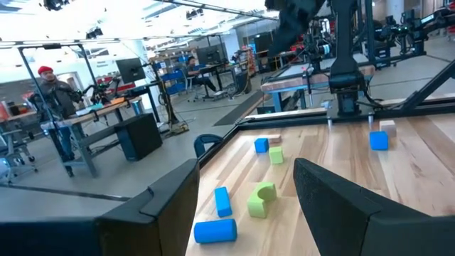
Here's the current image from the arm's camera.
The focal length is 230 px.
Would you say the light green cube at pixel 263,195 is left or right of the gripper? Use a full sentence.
The lateral correction needed for the light green cube at pixel 263,195 is to the right.
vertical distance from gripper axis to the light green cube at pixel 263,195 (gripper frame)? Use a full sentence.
From the hand camera's perspective, the light green cube at pixel 263,195 is offset from the gripper centerline by 19.6 centimeters down.
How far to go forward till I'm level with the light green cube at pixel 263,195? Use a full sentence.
Along where the gripper points, the separation between its tips and the light green cube at pixel 263,195 is 25.1 centimeters.
